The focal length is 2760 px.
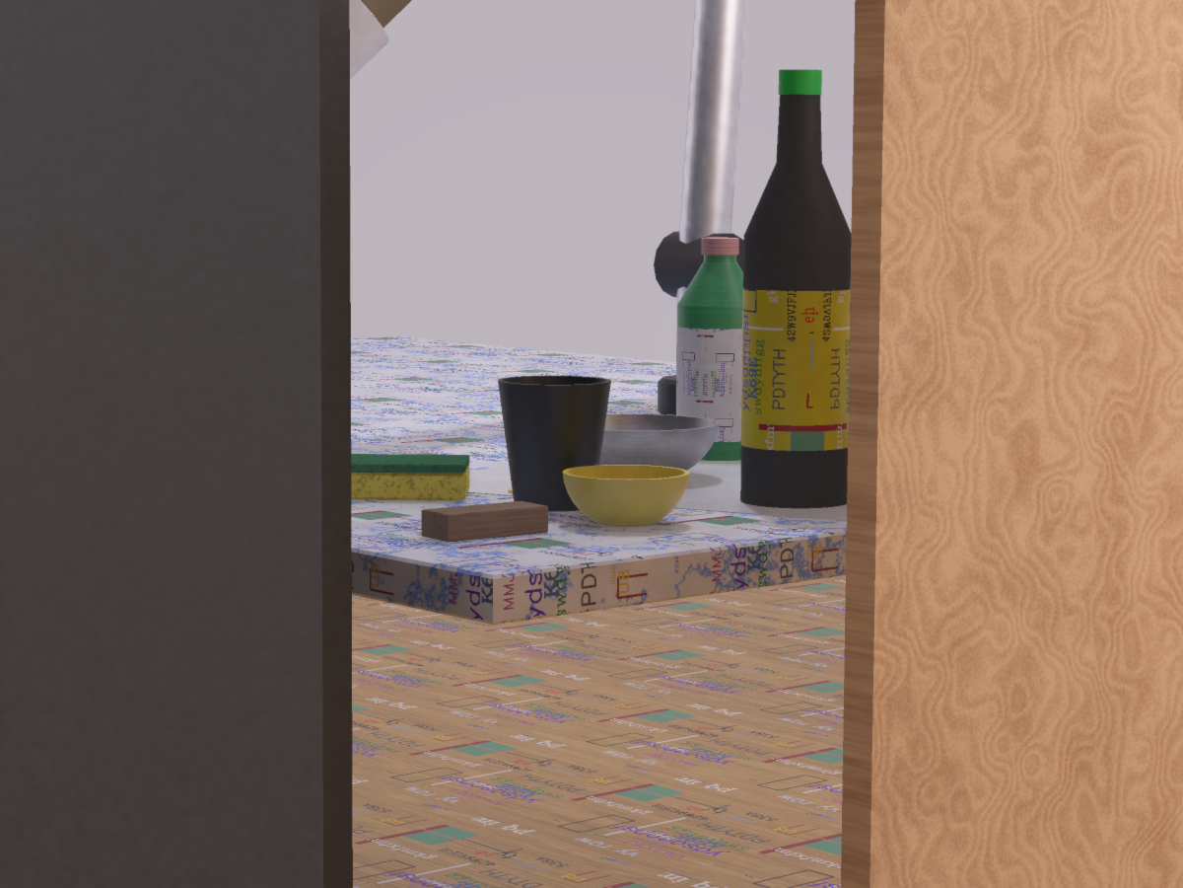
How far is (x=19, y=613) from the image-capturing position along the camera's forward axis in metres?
1.772

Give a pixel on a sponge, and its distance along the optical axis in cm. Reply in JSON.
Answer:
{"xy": [409, 477], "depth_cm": 193.5}

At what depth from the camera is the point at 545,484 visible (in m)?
1.883

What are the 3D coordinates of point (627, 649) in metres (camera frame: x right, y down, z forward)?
(0.064, 0.367, 4.931)

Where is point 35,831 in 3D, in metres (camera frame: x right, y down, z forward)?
(-0.357, 0.249, 1.774)

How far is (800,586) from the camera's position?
5645 mm

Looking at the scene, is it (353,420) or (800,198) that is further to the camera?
(353,420)

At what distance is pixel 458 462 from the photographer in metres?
1.950

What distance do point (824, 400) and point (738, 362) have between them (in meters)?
0.287

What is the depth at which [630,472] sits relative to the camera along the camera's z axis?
6.126ft

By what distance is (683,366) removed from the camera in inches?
86.54

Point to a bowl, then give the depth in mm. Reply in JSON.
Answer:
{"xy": [625, 492], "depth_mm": 1790}

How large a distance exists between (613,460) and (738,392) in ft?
0.659

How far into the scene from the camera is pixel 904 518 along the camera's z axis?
4.505 feet

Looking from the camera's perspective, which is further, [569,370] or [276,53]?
[569,370]

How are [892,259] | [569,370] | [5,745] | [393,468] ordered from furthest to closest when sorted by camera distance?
[569,370] > [393,468] > [5,745] > [892,259]

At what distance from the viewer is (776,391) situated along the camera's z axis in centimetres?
190.2

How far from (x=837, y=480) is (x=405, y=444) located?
0.504 m

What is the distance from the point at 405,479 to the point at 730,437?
351 mm
